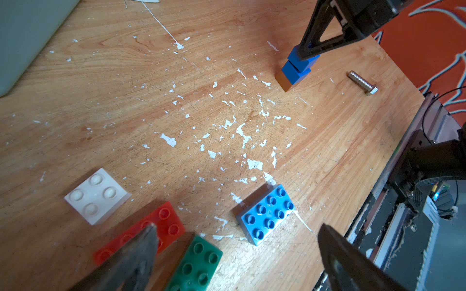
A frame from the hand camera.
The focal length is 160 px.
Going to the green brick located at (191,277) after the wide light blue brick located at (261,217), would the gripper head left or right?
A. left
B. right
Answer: A
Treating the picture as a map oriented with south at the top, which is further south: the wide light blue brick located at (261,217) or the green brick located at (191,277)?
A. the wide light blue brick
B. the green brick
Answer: A
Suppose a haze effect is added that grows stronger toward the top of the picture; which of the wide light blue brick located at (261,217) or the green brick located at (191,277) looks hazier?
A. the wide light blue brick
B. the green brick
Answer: A
